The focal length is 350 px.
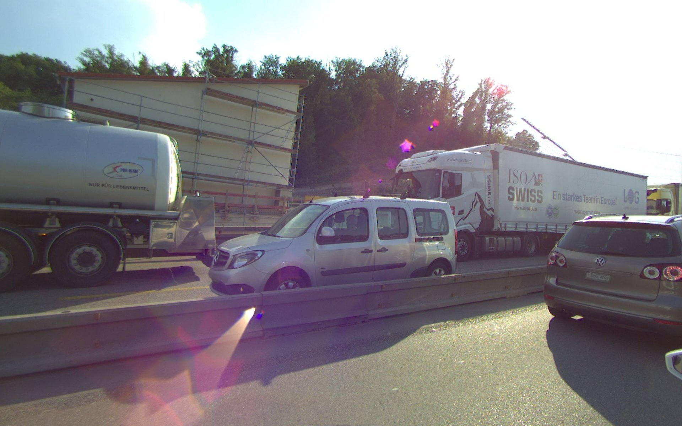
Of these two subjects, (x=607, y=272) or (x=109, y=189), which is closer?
(x=607, y=272)

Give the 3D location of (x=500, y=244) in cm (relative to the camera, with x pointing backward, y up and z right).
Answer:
(-1283, -101, 576)

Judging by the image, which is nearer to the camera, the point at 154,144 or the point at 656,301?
the point at 656,301

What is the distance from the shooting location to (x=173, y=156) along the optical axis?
8781mm

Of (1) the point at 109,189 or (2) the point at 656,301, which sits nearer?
(2) the point at 656,301

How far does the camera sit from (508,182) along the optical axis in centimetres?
1300

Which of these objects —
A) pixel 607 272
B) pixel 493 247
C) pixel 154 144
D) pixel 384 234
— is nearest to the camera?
pixel 607 272

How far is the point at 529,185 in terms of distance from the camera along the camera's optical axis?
13.8 m

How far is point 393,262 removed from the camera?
617cm

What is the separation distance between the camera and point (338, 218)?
5.64 metres

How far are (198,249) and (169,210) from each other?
39.6 inches

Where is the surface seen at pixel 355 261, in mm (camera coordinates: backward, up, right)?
(-5671, -707, 197)

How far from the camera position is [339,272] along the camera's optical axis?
5542 mm

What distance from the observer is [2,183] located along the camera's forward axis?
19.9ft

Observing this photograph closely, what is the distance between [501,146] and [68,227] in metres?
12.8

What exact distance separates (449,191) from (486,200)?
2.17 metres

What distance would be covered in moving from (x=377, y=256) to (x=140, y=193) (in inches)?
195

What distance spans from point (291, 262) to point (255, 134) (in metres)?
15.6

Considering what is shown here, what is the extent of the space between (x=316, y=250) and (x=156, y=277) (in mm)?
4158

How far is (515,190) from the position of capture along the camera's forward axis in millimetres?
13284

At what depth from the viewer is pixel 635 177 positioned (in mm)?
19301

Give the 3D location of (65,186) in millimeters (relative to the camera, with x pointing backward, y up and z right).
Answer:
(-6535, 517, -5198)

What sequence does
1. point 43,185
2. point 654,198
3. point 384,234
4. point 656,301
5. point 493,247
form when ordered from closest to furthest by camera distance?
point 656,301 < point 384,234 < point 43,185 < point 493,247 < point 654,198
